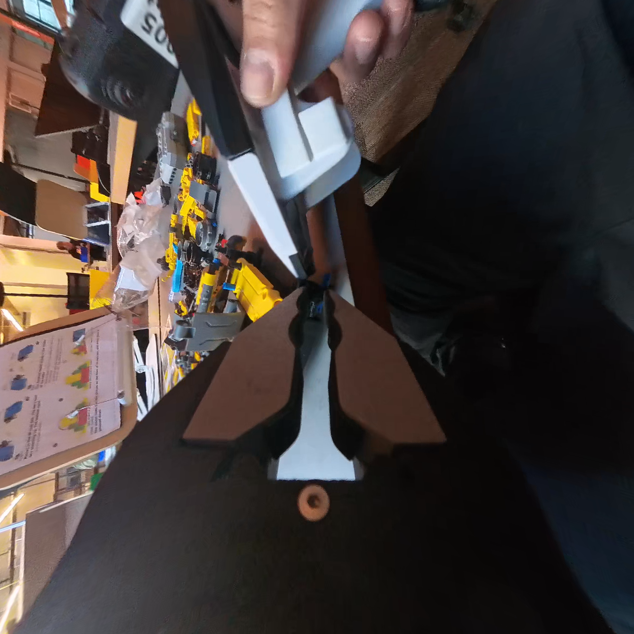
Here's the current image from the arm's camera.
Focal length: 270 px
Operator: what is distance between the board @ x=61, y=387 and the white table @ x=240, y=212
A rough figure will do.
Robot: 54 cm
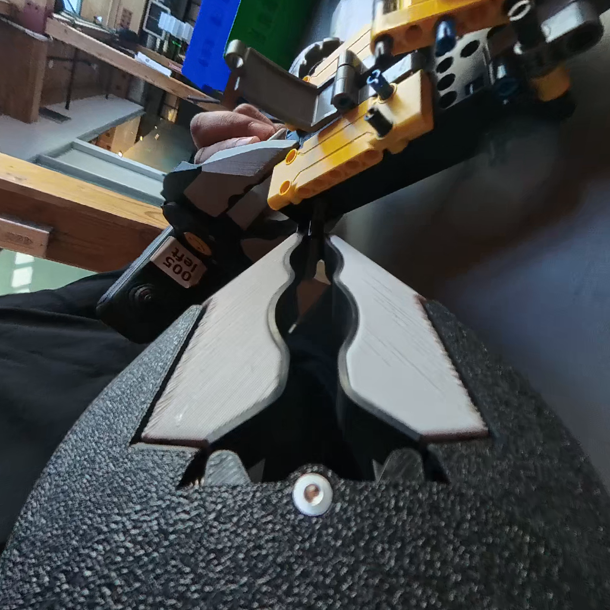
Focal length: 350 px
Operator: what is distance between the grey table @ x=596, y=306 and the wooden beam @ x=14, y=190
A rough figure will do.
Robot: 107 cm
